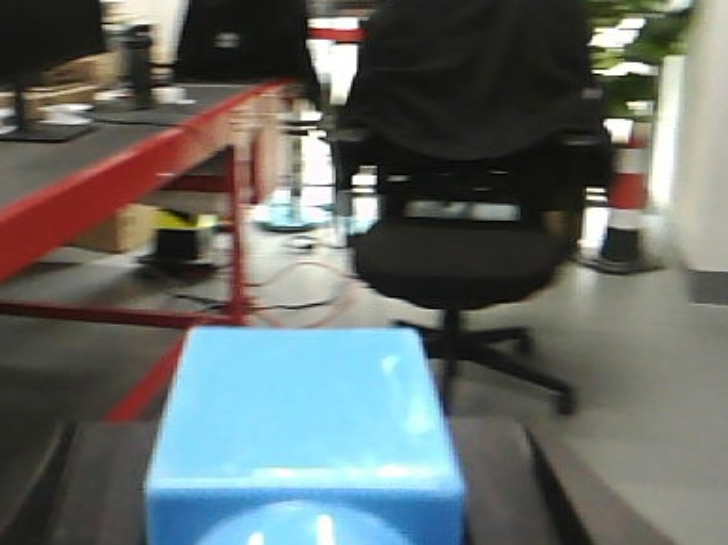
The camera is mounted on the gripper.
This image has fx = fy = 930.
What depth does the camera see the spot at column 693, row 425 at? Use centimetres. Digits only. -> 225.4
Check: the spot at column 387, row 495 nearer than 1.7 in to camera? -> no
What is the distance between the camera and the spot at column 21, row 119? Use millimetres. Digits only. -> 1995
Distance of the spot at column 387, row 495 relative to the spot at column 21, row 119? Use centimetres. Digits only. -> 208.2
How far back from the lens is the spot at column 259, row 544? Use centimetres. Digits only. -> 8.0
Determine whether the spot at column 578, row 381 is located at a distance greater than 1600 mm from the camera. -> yes
